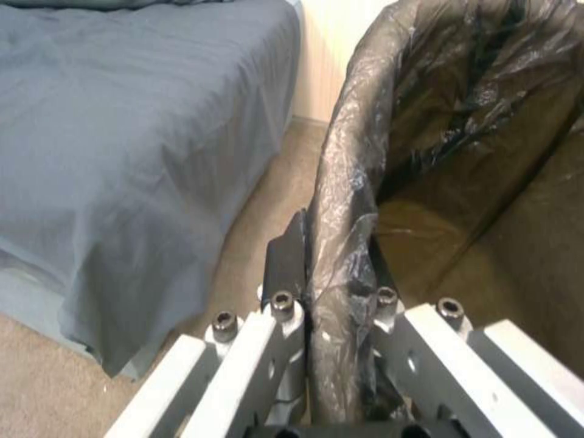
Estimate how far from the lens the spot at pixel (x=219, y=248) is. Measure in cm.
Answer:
It's about 49.3 cm away.
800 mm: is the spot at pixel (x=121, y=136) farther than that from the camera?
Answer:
No.
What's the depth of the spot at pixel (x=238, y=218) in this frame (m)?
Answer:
Around 0.739 m.
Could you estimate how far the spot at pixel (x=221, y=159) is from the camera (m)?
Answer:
0.487 m, roughly.
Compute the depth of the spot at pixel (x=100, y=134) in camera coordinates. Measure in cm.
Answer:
I'd estimate 35.8 cm.
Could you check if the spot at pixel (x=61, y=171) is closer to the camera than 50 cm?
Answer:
Yes.
